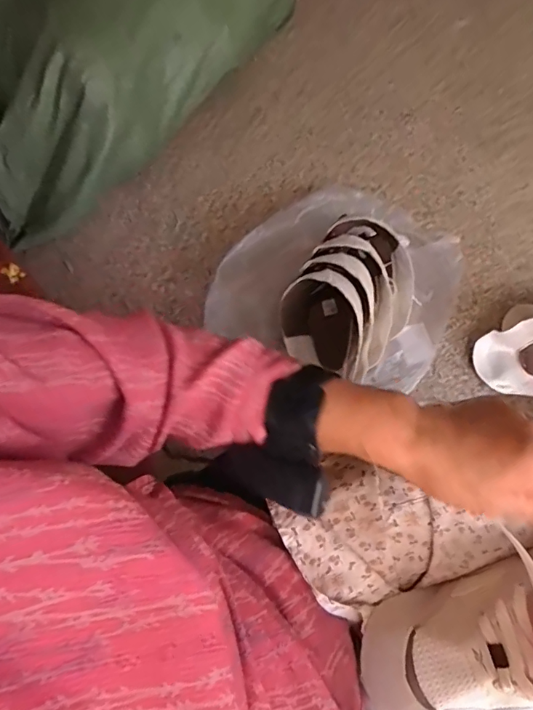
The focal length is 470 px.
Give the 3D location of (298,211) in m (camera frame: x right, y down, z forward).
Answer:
(0.065, -0.247, 0.866)

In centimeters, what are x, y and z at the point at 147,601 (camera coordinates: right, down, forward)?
(-4.9, 10.6, 19.2)

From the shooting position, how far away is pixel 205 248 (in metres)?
0.964

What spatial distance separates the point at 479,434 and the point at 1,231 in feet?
3.207

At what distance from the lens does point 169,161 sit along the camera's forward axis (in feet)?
3.293

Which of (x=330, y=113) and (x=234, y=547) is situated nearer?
(x=234, y=547)

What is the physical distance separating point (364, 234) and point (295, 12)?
0.586 m

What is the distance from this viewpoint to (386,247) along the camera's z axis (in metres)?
0.841

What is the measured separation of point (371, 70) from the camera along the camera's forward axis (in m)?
1.086

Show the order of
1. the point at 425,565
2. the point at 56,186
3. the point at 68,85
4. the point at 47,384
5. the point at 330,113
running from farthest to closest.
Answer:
the point at 330,113 → the point at 56,186 → the point at 68,85 → the point at 425,565 → the point at 47,384

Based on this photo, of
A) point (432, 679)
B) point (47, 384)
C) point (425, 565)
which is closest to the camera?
point (47, 384)

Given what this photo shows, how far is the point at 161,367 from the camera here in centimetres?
30.0

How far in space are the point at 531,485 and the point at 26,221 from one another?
3.196 feet

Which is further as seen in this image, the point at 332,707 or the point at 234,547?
the point at 234,547

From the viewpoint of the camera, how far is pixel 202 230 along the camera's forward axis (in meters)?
0.972

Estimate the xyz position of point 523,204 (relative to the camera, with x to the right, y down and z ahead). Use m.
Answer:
(0.512, -0.287, 0.909)

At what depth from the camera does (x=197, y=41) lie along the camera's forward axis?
0.937 m

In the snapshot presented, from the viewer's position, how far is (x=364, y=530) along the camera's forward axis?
332 millimetres

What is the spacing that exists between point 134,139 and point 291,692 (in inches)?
36.37

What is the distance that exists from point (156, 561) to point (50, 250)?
2.994 ft

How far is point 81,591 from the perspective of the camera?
0.610ft

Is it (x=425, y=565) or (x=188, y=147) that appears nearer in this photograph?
(x=425, y=565)

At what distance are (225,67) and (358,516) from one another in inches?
37.59
